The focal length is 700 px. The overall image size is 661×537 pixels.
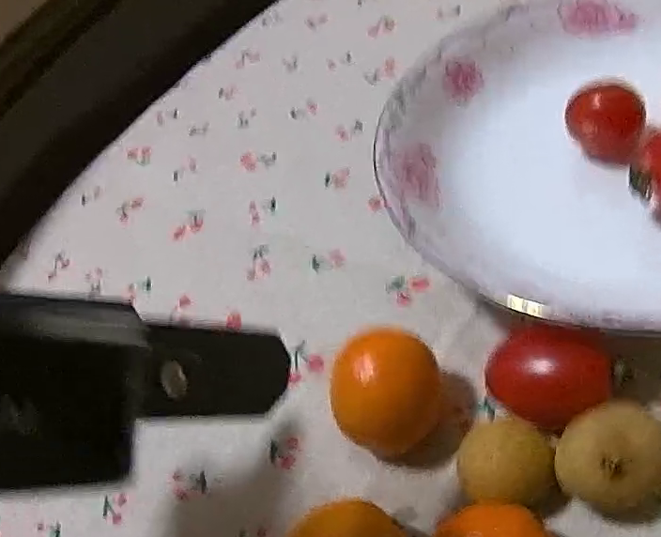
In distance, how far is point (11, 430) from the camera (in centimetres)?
7.5

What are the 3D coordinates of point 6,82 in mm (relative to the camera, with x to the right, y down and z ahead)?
(-193, -114, 371)

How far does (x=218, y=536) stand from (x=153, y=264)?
0.13m

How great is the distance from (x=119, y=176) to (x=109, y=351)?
0.960ft

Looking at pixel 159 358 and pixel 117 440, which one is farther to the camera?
pixel 159 358

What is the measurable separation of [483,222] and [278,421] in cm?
9.5

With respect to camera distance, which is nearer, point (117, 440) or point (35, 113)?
point (117, 440)

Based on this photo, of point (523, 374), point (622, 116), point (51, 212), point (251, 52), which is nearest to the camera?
point (523, 374)

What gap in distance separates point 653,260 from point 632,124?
0.05 meters

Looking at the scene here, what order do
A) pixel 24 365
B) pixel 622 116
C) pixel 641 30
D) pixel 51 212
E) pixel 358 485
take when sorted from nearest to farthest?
pixel 24 365, pixel 358 485, pixel 622 116, pixel 641 30, pixel 51 212

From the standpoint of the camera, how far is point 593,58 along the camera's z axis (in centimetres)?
27.2

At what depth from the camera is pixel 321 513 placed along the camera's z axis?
172mm

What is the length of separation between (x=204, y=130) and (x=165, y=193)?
0.04 meters

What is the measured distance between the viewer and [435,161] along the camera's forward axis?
0.25 metres

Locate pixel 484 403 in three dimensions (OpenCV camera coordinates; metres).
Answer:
(0.045, 0.040, 0.202)

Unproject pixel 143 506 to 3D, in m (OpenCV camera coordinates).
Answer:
(-0.068, 0.078, 0.228)

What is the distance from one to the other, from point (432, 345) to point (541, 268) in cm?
4.3

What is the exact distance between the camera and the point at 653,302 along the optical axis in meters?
0.19

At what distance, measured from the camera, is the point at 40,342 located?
0.262 ft

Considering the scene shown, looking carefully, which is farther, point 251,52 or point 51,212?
point 251,52

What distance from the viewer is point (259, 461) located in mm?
221

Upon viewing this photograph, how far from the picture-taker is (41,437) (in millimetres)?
79

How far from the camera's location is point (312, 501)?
204 mm
